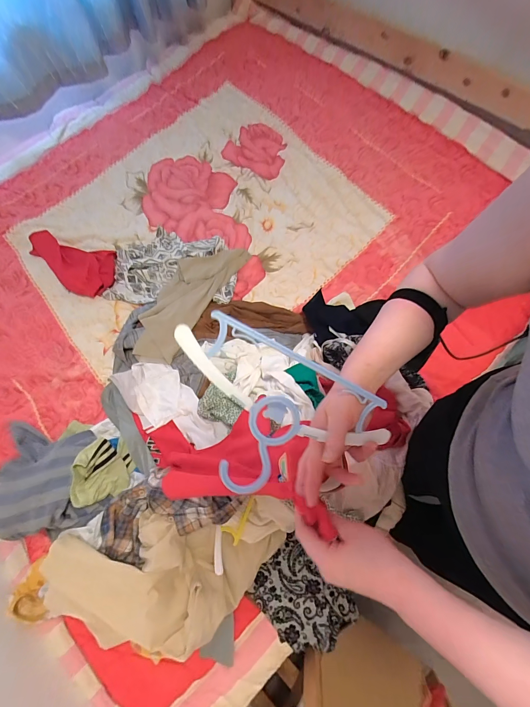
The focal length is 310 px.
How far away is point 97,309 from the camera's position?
3.211 feet

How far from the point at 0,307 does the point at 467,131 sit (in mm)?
1717

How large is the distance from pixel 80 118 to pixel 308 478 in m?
1.580

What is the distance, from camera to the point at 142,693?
65.5 centimetres

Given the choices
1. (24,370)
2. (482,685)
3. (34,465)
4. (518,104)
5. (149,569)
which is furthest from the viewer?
(518,104)

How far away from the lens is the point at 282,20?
3.461ft

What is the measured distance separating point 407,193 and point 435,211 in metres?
0.113

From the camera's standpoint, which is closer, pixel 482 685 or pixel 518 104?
pixel 482 685

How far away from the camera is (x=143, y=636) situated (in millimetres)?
609

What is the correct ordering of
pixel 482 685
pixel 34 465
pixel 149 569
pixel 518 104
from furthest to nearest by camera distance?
pixel 518 104
pixel 34 465
pixel 149 569
pixel 482 685

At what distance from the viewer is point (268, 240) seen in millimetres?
1055

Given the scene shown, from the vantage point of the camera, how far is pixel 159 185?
3.655 ft

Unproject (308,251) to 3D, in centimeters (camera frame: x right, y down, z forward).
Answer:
(14.4, -33.3, 101.4)

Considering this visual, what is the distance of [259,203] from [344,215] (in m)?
0.301

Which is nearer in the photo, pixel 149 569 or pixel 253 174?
pixel 149 569

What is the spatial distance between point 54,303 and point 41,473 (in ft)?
1.794

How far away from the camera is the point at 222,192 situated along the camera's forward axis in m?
1.093

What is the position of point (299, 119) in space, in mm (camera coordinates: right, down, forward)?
(129, -878, 1162)

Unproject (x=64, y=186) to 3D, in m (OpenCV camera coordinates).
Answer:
(-0.722, -0.602, 1.118)

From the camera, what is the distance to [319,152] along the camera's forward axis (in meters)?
1.152

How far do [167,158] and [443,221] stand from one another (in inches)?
39.90

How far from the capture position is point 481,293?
15.08 inches

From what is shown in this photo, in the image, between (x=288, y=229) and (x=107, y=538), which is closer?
(x=107, y=538)
